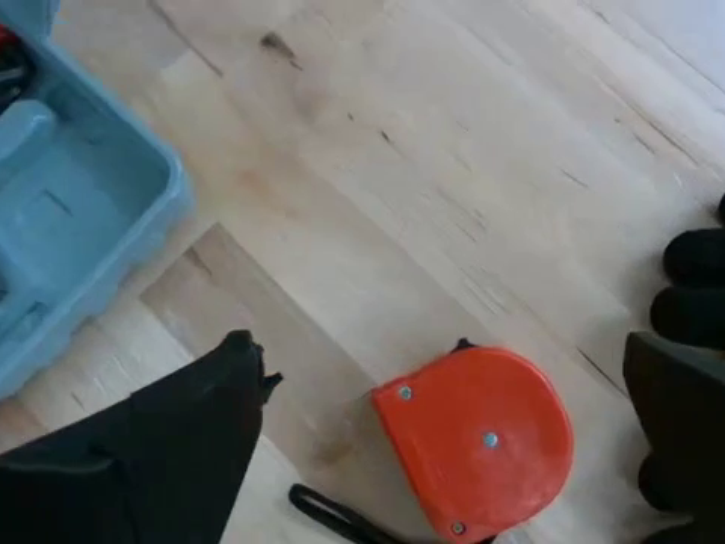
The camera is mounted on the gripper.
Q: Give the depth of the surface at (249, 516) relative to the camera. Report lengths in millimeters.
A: 186 millimeters
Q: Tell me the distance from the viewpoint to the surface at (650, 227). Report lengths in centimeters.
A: 18.4 centimeters
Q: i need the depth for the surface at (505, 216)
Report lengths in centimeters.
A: 19.2 centimeters
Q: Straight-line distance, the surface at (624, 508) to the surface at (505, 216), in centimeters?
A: 11.7 centimeters
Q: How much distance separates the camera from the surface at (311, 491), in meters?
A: 0.182 meters
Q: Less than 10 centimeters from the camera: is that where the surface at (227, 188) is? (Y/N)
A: N
